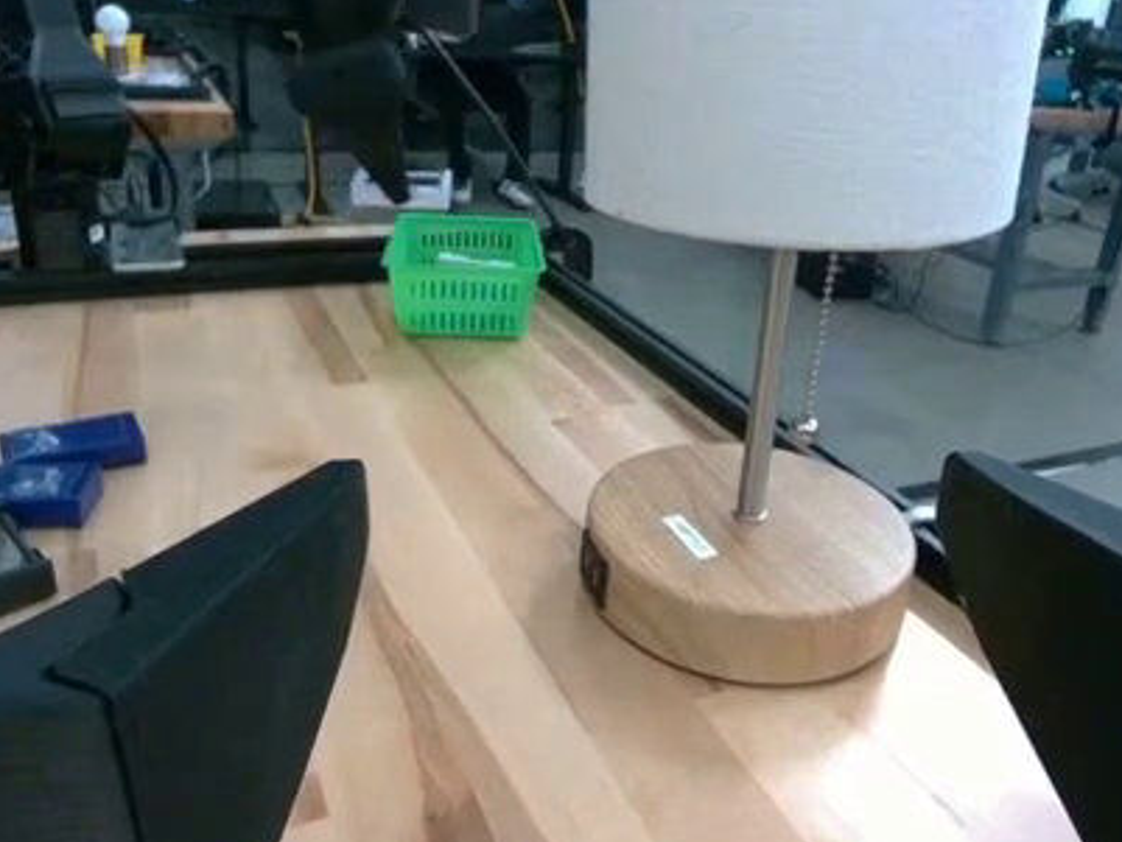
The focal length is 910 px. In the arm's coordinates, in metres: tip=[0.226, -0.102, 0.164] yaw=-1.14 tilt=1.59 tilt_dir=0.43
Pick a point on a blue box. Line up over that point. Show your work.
Blue box: at (46, 493)
Where the gripper would land: below the picture
Offset right in the picture ~ -0.243 m
Offset up in the picture ~ 0.258 m
Picture right, in the arm's axes = (cos(yaw), sin(yaw)) = (cos(-1.14), sin(-1.14)) = (0.418, -0.909)
Picture up, in the arm's axes = (-sin(yaw), cos(yaw)) = (0.909, 0.418)
Move = offset right * picture right + offset up * picture up = -0.243 * (0.418, -0.909) + 0.258 * (0.909, 0.418) = (0.133, 0.329) m
New position = tip + move = (0.226, -0.102) + (0.133, 0.329) = (0.359, 0.227) m
Distance to move = sqrt(0.133**2 + 0.329**2) = 0.355 m
Lined up already (within 0.02 m)? 0.355 >= 0.02, so no
